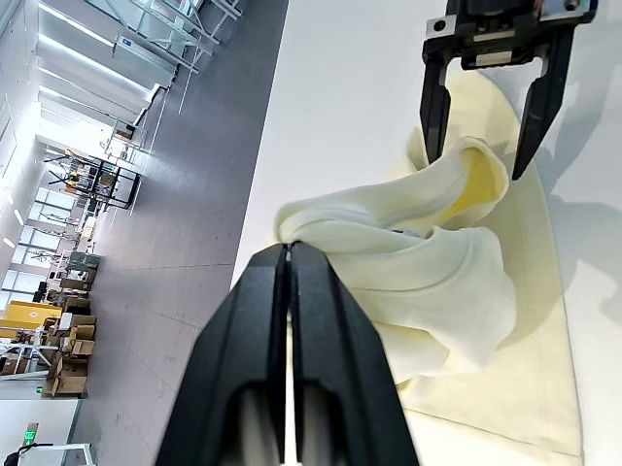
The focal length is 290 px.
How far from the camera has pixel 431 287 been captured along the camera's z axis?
0.125 metres

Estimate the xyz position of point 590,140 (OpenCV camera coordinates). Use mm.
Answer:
(212, -80, 220)

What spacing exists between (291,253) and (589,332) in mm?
222

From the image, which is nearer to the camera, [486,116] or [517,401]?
[517,401]

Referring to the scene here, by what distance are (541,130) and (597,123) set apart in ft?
0.275

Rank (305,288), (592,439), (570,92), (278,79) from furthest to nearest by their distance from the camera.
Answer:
1. (278,79)
2. (570,92)
3. (592,439)
4. (305,288)

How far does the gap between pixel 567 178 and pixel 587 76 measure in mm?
89

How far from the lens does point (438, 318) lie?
0.127 meters

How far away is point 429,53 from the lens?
0.675 feet

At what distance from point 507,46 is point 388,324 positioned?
19.8 centimetres

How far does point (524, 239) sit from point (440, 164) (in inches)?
5.48

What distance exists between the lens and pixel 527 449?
0.648ft

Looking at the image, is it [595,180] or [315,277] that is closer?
[315,277]

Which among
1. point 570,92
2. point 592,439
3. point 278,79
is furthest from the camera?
point 278,79

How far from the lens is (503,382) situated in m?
0.219

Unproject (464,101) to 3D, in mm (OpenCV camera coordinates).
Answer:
(167, -157, 320)

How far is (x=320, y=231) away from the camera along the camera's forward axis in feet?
0.356

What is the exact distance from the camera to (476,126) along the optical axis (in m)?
0.300

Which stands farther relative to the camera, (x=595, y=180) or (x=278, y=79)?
(x=278, y=79)

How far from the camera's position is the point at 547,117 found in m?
0.180

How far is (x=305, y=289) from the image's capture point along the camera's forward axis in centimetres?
6.7

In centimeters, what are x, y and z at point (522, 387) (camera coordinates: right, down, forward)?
(15.1, 10.1, 21.0)

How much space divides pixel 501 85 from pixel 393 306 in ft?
0.968
